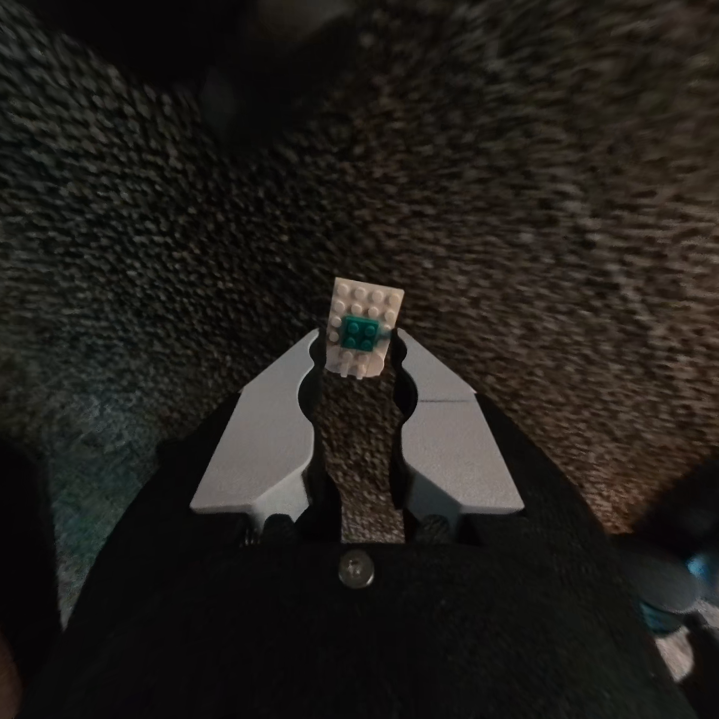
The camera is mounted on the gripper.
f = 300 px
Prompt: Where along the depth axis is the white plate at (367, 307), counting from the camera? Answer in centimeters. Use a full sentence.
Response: In this image, the depth of the white plate at (367, 307) is roughly 14.5cm.

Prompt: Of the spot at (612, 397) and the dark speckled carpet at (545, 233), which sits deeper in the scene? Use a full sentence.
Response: Between the spot at (612, 397) and the dark speckled carpet at (545, 233), the more distant from the lens is the spot at (612, 397).

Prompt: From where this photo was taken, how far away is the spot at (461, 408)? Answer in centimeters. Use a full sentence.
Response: The camera sees the spot at (461, 408) at a depth of 8.8cm.

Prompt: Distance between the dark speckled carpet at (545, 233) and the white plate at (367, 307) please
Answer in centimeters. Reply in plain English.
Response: Straight-line distance, the dark speckled carpet at (545, 233) to the white plate at (367, 307): 10.0cm.

